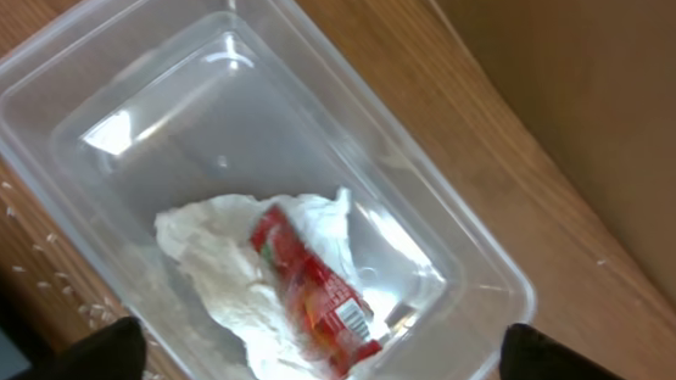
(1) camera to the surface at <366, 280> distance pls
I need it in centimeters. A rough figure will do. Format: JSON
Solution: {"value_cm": 34}
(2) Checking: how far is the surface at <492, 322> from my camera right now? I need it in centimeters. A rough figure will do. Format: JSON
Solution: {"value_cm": 25}
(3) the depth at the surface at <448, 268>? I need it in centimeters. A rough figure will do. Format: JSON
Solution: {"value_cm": 34}
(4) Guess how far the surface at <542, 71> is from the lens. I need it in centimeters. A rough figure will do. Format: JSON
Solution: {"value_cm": 33}
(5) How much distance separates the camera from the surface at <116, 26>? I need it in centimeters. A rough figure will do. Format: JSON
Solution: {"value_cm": 25}
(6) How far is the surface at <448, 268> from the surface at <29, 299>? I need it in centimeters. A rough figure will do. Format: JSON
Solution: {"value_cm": 33}
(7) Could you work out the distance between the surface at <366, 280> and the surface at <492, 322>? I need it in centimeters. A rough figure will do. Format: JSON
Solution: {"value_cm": 11}
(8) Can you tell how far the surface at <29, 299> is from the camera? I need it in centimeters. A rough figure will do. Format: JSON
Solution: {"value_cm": 29}
